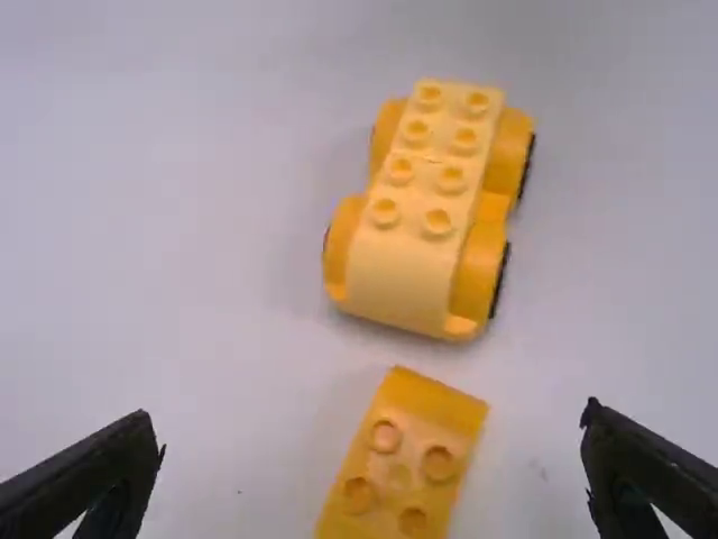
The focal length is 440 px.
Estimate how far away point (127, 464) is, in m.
0.083
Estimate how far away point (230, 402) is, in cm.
15.6
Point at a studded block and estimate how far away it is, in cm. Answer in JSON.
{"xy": [401, 465], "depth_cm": 12.1}
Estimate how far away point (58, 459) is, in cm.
7.0
